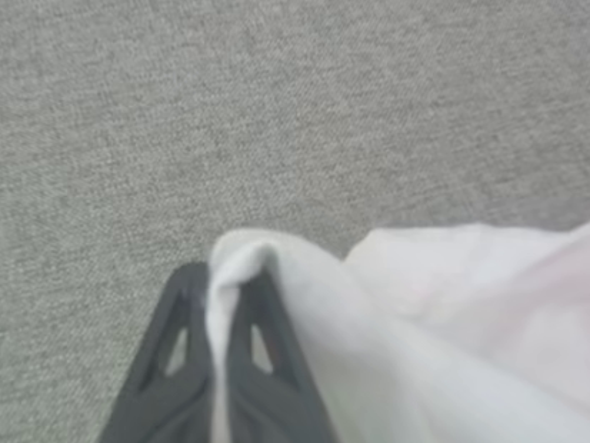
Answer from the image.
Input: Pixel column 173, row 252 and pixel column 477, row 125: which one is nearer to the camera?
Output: Pixel column 173, row 252.
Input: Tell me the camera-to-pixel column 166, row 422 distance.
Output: 7 centimeters or so.
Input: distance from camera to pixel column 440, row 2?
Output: Looks like 19 centimeters.
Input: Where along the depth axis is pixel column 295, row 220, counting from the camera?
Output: I'd estimate 15 centimeters.
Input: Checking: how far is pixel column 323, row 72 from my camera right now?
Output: Estimated at 18 centimeters.
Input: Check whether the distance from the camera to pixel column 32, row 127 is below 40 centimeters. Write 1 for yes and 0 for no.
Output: 1
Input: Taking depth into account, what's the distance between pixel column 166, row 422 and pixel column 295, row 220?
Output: approx 8 centimeters
